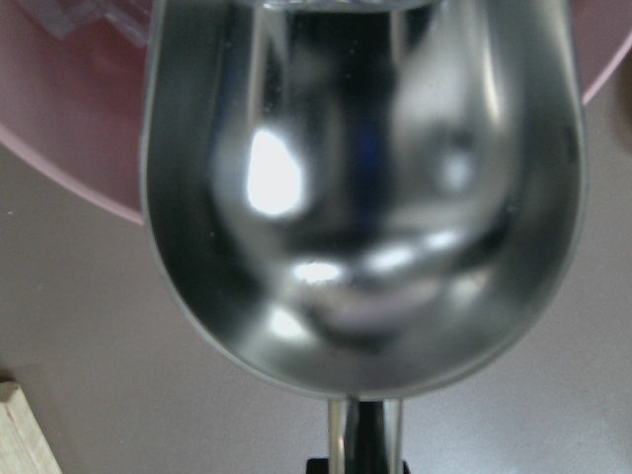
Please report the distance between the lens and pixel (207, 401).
The depth is 0.257 m.
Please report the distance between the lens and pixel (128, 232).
The depth is 0.213 m.
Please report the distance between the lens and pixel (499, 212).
The depth is 0.108 m.
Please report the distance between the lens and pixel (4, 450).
The depth is 0.221 m.
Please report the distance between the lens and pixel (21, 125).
The depth is 0.110 m.
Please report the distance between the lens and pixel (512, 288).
The depth is 0.111 m.
